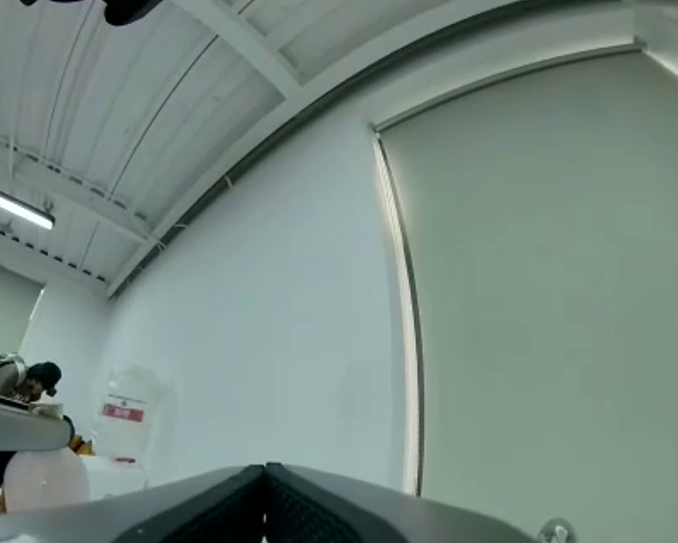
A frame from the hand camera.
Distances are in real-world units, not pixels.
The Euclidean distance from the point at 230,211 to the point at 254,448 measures 137.7 cm.
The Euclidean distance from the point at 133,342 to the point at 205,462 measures 154.6 cm.
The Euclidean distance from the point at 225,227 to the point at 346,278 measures 102.7 cm.
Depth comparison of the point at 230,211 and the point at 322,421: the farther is the point at 230,211.
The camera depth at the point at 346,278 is 73.8 cm.
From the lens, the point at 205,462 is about 60.7 cm away.
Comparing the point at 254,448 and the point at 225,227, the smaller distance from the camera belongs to the point at 254,448.
